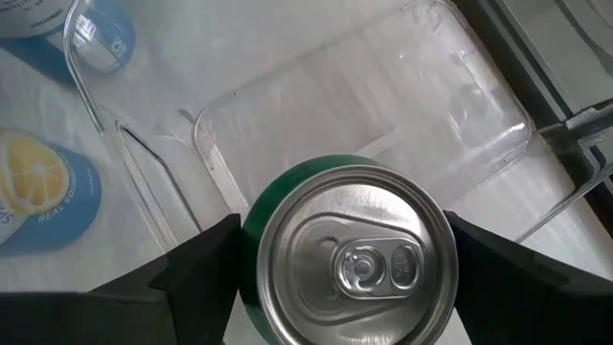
Input: What distance is the green soda can seen at (350, 258) from the camera at? Use inches. No need to be exact. Answer in a sentence.
Output: The camera is 3 inches from the green soda can seen at (350, 258).
Input: What distance is point (210, 131) from the camera at? Use inches. No need to be exact. Answer in a sentence.
Output: The camera is 8 inches from point (210, 131).
Input: What distance is point (164, 113) from the camera at? Use inches. No need to be exact. Answer in a sentence.
Output: The camera is 8 inches from point (164, 113).
